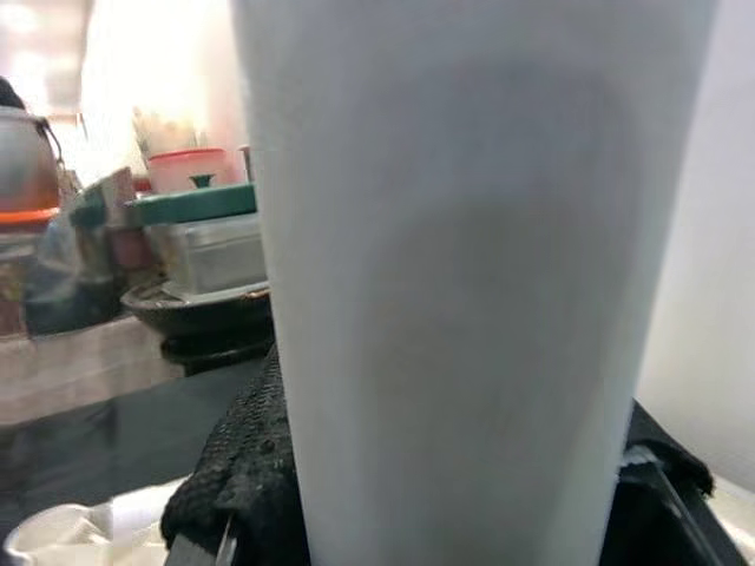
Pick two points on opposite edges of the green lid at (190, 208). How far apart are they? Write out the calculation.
Physical size ≈ 5.2 cm
Endpoints: (188, 191), (192, 220)
Size in the image = √((192 − 188)² + (220 − 191)²) = 29 px
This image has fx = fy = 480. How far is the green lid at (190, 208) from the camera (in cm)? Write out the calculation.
Distance = focal length × physical size ÷ size in the image = 480 × 5.2 ÷ 29 = 86.1 cm
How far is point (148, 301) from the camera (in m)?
0.915
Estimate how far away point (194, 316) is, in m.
0.885
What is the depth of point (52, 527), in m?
0.398
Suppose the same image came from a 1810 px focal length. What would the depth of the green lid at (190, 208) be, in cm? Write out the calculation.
Distance = focal length × physical size ÷ size in the image = 1810 × 5.2 ÷ 29 = 324.6 cm
